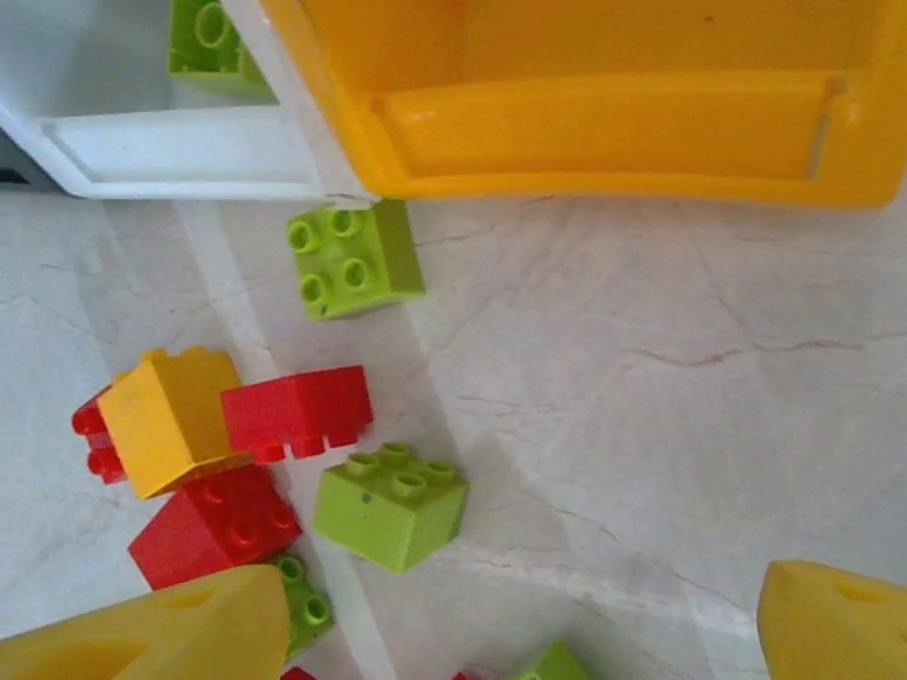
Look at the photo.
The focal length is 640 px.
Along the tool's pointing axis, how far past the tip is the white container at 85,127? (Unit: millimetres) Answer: About 128 mm.
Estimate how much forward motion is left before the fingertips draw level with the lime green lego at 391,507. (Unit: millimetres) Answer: About 66 mm.
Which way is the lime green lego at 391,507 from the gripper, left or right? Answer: Left.
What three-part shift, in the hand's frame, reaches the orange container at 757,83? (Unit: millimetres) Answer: Right: 43 mm; up: 66 mm; forward: 56 mm.
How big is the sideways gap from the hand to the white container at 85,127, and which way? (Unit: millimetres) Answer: Left: 128 mm.
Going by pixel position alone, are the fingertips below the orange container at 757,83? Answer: Yes.
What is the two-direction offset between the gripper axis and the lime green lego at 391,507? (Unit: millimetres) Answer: Left: 34 mm; down: 38 mm.
